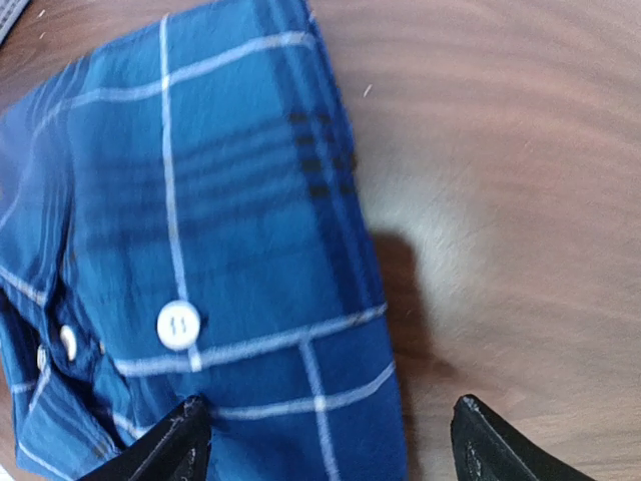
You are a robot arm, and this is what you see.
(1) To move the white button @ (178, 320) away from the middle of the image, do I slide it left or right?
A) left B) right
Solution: A
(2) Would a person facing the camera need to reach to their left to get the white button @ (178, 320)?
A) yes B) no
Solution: B
